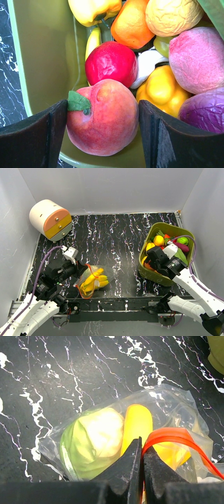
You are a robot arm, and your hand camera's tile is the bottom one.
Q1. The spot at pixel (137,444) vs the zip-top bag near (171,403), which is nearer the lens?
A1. The spot at pixel (137,444)

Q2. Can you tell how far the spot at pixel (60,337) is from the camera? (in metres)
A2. 0.39 m

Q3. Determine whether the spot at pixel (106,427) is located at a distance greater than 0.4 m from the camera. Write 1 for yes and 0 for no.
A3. 0

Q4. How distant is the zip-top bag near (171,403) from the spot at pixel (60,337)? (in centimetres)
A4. 23 cm

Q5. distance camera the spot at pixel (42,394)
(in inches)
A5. 14 in

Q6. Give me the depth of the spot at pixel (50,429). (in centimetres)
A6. 34 cm

